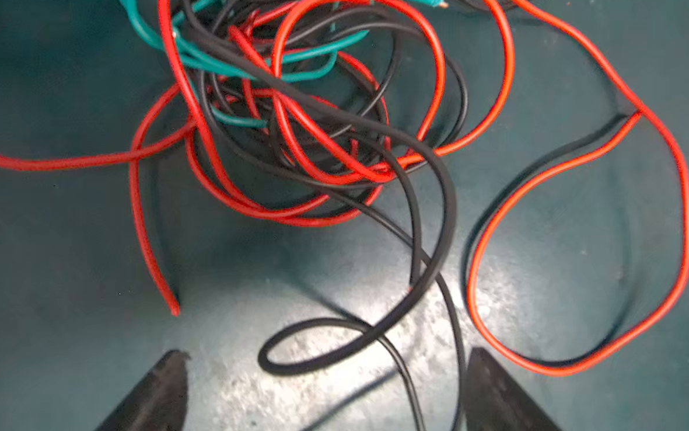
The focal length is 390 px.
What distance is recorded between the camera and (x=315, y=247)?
0.170 m

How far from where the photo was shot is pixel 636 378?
20.3 cm

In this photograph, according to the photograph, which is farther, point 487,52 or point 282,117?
point 487,52

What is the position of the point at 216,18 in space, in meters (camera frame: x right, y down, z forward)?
(-0.043, -0.061, 0.121)

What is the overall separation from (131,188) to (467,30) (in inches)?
6.19

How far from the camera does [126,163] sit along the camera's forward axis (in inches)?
6.02

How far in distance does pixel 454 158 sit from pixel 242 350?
118mm

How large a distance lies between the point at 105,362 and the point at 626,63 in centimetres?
26.1

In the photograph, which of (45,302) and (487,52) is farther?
(487,52)

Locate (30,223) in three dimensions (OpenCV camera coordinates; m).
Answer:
(-0.123, 0.003, 0.149)

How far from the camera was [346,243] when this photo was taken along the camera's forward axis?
6.77 inches

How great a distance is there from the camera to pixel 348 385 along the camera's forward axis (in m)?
0.179

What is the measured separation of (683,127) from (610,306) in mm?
88

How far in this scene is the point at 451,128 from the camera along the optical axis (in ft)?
0.576

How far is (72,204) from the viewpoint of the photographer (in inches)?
5.94

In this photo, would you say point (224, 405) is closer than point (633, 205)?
Yes

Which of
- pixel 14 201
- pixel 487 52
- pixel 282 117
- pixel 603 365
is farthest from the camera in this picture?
pixel 603 365

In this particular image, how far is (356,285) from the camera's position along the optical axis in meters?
0.175

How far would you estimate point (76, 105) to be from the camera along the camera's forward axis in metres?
0.147

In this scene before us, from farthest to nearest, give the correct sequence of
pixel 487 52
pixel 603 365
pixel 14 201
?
pixel 603 365 > pixel 487 52 > pixel 14 201

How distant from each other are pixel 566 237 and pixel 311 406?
0.437ft

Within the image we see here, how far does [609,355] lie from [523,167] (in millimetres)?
91

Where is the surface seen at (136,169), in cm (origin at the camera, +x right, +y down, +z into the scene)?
(-8.3, -1.7, 15.2)
